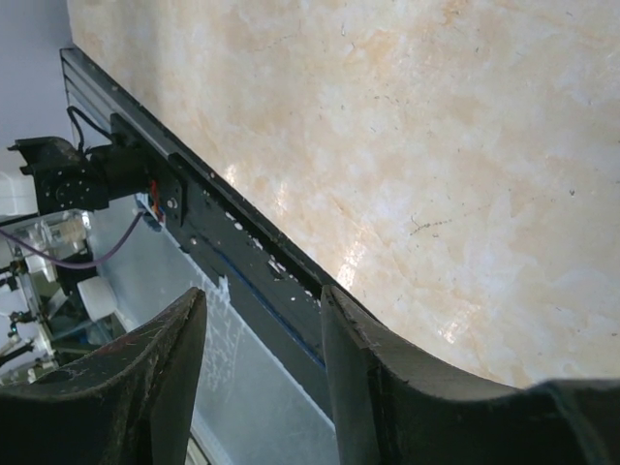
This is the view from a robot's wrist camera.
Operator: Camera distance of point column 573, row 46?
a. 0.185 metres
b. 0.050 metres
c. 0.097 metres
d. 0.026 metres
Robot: a.
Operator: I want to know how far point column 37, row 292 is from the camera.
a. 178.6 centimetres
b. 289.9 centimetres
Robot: b.
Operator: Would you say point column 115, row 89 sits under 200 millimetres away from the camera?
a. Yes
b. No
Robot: b.
